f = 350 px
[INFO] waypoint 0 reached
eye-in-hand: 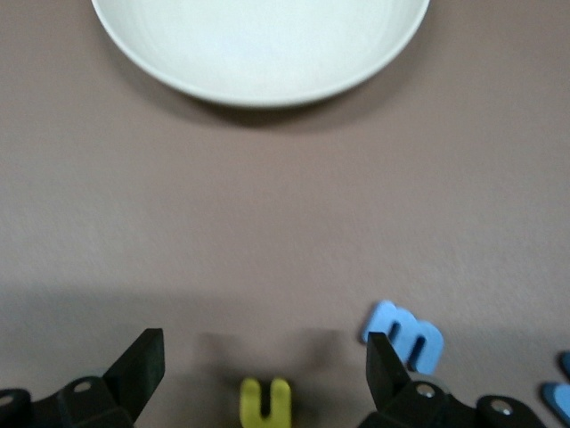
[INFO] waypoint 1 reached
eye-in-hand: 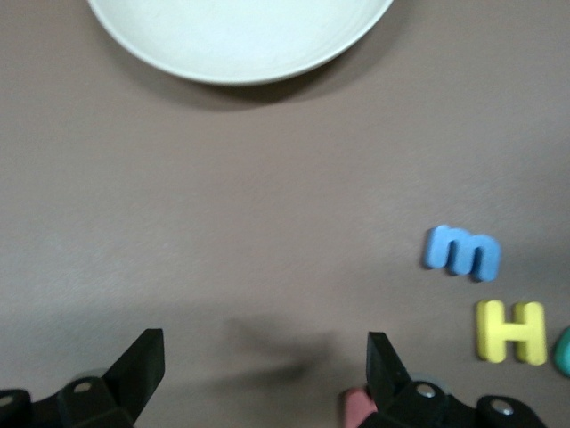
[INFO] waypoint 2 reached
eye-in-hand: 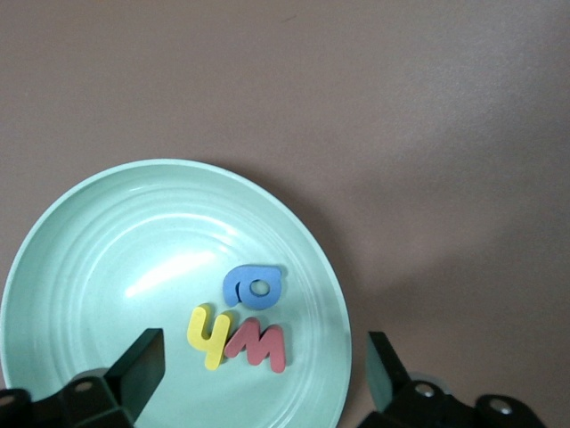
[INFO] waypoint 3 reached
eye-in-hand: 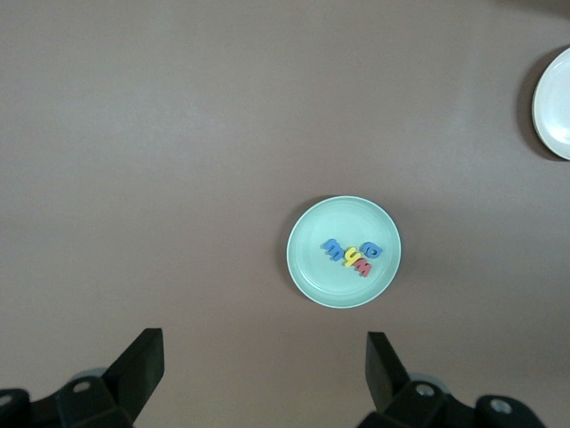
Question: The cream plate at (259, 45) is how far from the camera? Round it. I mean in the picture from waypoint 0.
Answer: The camera sees the cream plate at (259, 45) at a depth of 21 centimetres.

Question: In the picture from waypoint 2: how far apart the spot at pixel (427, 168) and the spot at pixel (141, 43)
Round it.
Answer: Straight-line distance, the spot at pixel (427, 168) to the spot at pixel (141, 43): 19 centimetres.

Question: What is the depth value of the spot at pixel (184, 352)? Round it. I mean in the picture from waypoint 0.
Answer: The camera sees the spot at pixel (184, 352) at a depth of 17 centimetres.

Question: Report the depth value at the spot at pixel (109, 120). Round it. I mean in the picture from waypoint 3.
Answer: The scene depth at the spot at pixel (109, 120) is 56 centimetres.

